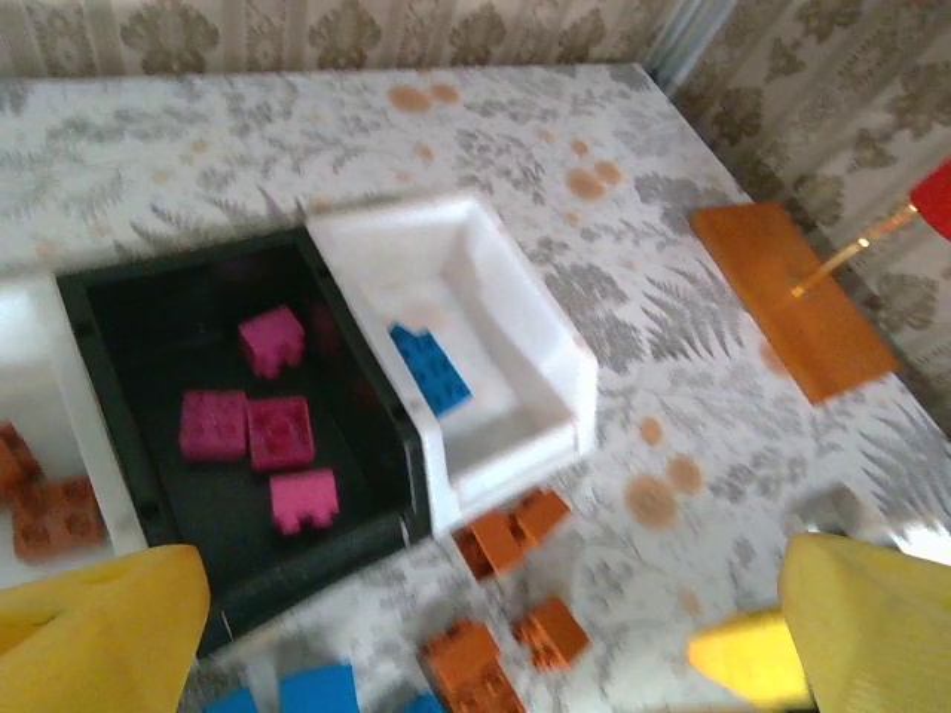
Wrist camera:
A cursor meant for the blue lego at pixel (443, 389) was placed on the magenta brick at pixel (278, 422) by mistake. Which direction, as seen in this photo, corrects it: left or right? right
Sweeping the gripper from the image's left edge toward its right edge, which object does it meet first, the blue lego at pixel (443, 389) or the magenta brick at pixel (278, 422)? the magenta brick
